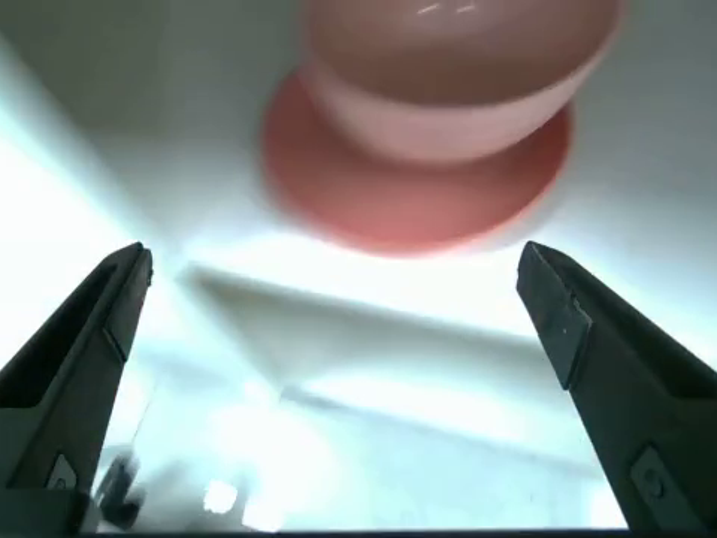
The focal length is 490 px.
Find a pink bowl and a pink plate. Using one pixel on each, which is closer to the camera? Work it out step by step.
Pink bowl: at (442, 76), depth: about 29.1 cm
Pink plate: at (389, 208), depth: about 25.6 cm
Comparison: 25.6 < 29.1
Closer: pink plate
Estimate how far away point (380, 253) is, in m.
0.261
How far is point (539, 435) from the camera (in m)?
0.463
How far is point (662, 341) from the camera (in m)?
0.087
